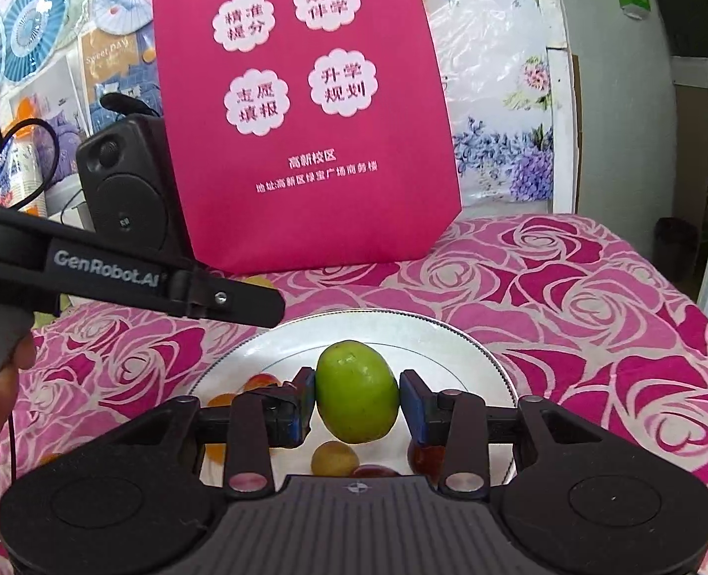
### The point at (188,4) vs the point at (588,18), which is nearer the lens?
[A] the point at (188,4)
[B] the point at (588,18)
A

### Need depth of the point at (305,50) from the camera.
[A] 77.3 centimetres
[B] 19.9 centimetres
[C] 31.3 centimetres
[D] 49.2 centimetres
C

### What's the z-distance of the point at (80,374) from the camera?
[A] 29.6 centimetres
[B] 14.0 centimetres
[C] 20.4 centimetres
A

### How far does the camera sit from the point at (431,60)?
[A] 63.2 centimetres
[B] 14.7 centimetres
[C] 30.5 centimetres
C

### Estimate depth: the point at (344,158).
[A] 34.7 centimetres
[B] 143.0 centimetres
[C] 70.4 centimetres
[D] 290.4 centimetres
A

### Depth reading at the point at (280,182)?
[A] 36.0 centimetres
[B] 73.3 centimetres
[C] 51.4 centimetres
A

